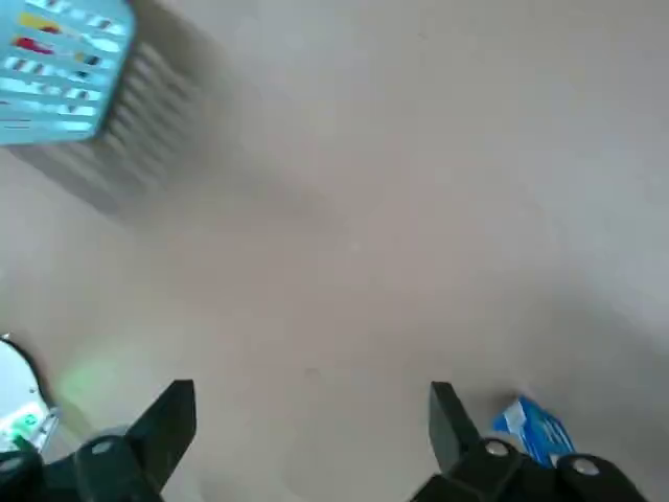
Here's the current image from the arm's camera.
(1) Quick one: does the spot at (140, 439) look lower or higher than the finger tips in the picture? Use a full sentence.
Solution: The spot at (140, 439) is lower in the picture.
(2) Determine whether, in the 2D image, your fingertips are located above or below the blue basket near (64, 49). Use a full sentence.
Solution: In the 2D image, the fingertips are below the blue basket near (64, 49).
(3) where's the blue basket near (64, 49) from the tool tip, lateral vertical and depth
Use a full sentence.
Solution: Getting the fingertips onto the blue basket near (64, 49) requires moving 24.5 cm left, 21.1 cm up and 23.6 cm forward.
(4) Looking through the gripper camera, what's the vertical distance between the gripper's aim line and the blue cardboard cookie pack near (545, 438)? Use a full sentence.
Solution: Seen from the wrist camera, the blue cardboard cookie pack near (545, 438) sits off the gripper axis vertically, at 16.4 cm down.
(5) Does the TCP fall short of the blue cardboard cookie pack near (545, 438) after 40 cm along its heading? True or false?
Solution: false
